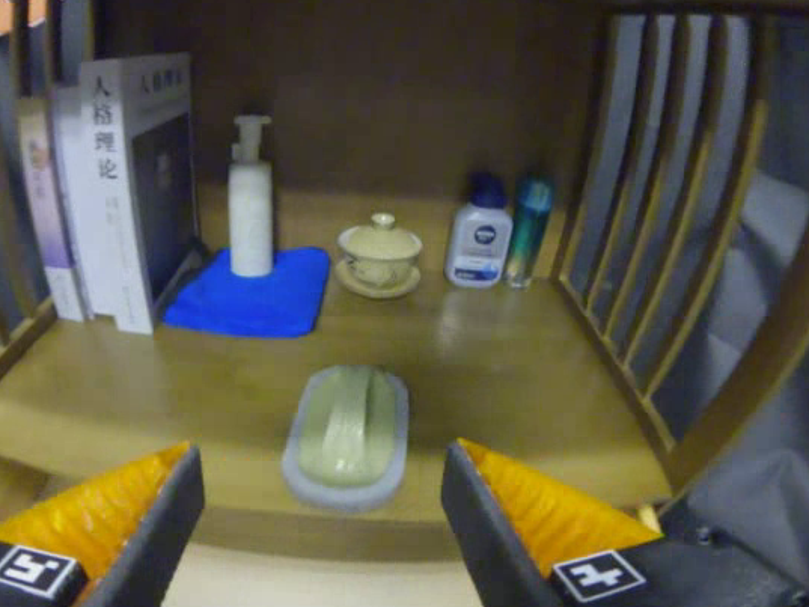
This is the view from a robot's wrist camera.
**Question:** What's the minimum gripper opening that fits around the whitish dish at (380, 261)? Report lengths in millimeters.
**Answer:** about 70 millimeters

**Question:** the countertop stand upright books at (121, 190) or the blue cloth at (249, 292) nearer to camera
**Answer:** the countertop stand upright books

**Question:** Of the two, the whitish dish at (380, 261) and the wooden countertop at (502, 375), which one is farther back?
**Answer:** the whitish dish

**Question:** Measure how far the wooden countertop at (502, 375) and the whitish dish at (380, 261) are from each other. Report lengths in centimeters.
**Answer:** about 16.9 centimeters

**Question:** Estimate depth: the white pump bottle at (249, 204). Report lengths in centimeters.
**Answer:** about 48.0 centimeters

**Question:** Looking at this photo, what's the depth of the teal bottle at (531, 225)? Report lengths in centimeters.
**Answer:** about 49.6 centimeters

